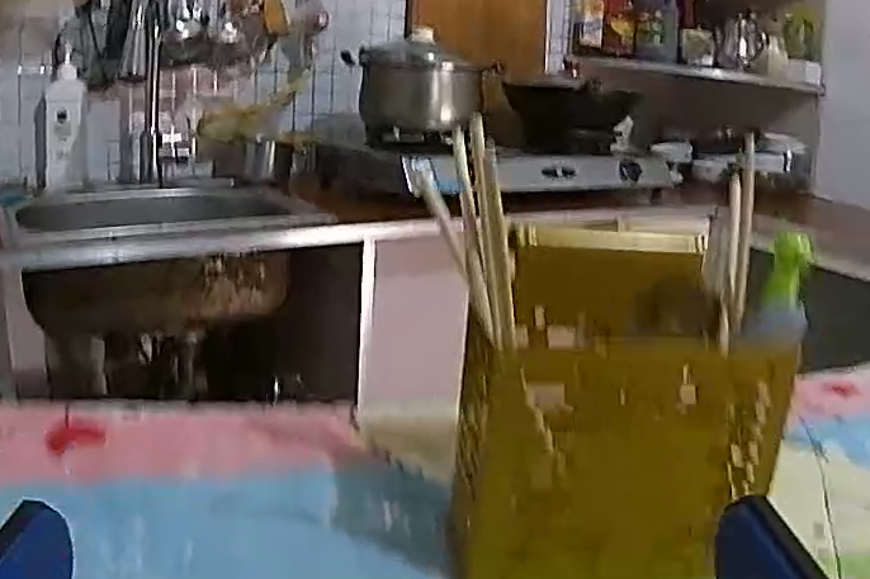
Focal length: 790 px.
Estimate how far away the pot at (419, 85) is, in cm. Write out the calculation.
Real size ≈ 24.0 cm
Edges: (357, 90), (481, 86)
Apparent size = √((481 − 357)² + (90 − 86)²) = 124 px
Distance = focal length × real size ÷ apparent size = 790 × 24.0 ÷ 124 = 152.9 cm
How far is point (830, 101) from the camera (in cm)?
192.7
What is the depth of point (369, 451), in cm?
46.8
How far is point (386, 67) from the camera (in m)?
1.445
